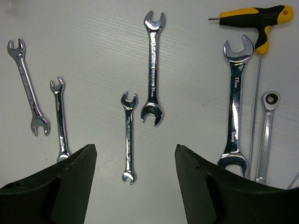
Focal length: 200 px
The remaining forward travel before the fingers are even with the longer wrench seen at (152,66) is 6 inches.
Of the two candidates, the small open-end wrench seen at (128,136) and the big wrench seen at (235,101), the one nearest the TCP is the small open-end wrench.
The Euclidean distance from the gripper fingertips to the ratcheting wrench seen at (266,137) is 7 inches.
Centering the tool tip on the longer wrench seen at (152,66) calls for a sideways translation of 1 inch to the right.
